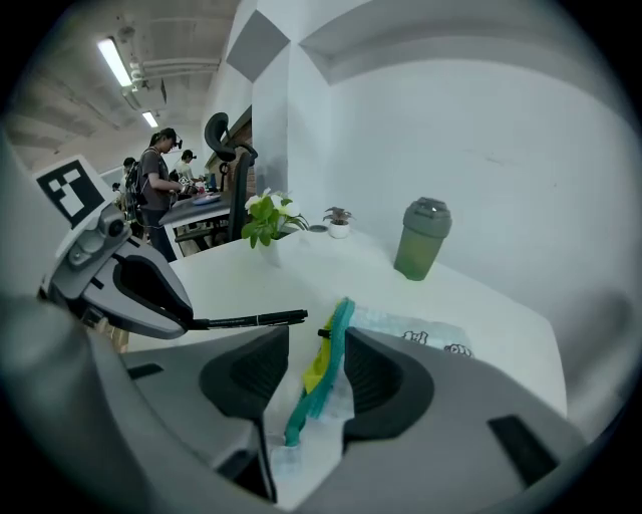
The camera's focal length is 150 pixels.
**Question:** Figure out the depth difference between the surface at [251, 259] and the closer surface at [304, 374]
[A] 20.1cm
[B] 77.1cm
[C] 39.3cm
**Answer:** [A]

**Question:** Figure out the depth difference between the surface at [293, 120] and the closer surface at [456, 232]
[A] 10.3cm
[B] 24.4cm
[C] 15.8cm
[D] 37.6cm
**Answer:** [A]

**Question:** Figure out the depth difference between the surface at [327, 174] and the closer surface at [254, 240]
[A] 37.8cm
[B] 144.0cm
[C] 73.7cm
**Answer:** [A]

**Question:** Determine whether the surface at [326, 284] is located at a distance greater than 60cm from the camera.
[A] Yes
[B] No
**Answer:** [B]

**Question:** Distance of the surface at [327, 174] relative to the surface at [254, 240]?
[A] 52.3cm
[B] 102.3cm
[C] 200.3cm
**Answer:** [A]

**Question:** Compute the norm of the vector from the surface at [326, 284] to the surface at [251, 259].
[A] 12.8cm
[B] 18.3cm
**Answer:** [B]

